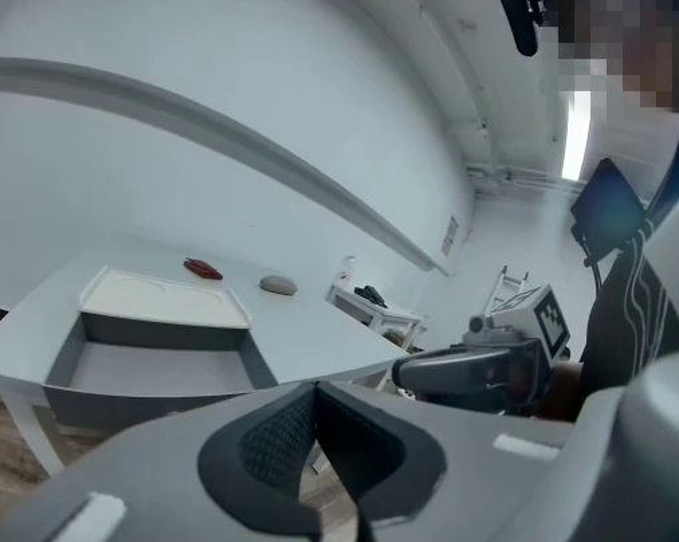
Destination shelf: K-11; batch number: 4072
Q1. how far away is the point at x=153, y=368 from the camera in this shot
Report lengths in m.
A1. roughly 0.18m

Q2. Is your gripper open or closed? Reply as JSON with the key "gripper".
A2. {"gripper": "closed"}

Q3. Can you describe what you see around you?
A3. I'm in a white-walled room, facing a white table that holds a few items, including an open container. Behind it are a smaller white table with some things on it and a bright ceiling light. On the right are some equipment with a black-and-white marker and a dark screen.

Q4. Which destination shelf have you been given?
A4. The destination shelf is K-11.

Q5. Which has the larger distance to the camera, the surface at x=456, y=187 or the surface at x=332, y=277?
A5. the surface at x=456, y=187

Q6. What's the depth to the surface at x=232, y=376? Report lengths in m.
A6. roughly 0.25m

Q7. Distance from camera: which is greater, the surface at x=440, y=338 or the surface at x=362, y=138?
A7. the surface at x=440, y=338

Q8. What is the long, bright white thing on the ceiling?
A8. It's a ceiling light.

